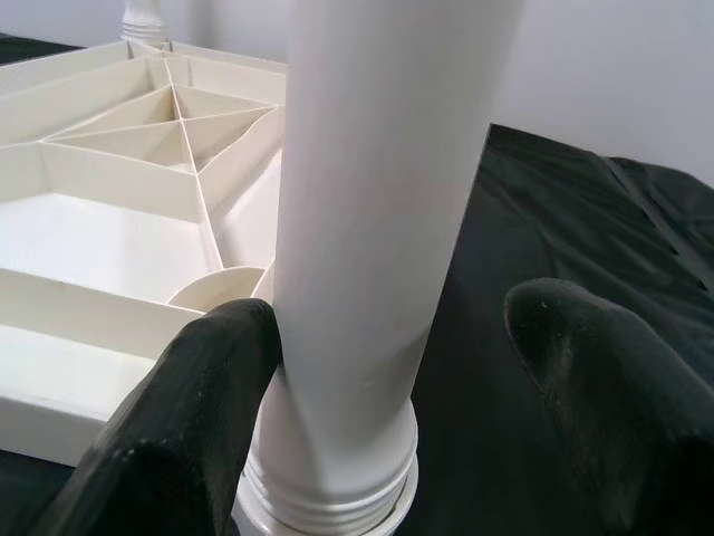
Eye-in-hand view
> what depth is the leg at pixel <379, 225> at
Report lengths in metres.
0.073 m
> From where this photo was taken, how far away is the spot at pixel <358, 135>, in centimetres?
6.5 cm
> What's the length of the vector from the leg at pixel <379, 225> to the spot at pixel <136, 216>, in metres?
0.222 m
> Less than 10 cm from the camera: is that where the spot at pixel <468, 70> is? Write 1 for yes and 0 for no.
1
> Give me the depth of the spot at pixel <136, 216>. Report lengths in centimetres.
25.3 cm
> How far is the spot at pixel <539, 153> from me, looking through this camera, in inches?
20.6 in
